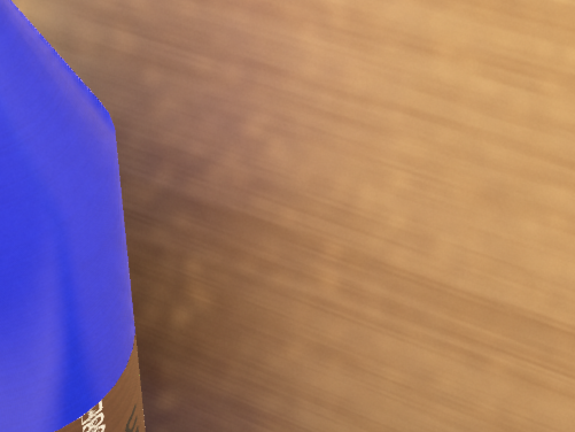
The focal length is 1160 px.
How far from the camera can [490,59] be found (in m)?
0.31

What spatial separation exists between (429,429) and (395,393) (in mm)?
18

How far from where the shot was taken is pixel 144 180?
402mm

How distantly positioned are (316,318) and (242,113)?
84 mm

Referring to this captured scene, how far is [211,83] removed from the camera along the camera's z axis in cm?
35.9

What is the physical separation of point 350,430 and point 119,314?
12.2cm

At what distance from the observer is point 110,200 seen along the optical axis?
0.32 metres

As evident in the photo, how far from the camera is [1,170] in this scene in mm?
291

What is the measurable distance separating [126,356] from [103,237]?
0.06 metres

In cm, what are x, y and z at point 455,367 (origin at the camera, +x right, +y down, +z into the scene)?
(5.5, 5.0, 38.6)

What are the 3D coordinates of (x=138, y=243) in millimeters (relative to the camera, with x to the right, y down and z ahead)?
(-54, 10, 425)

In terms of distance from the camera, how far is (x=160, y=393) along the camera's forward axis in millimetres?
479

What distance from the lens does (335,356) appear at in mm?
412

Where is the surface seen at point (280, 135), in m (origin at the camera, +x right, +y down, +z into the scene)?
(-0.002, -0.025, 0.359)

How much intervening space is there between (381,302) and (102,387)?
0.10m

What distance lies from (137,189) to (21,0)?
76 millimetres

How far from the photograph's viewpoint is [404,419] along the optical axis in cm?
41.6

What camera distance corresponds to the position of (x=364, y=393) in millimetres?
417
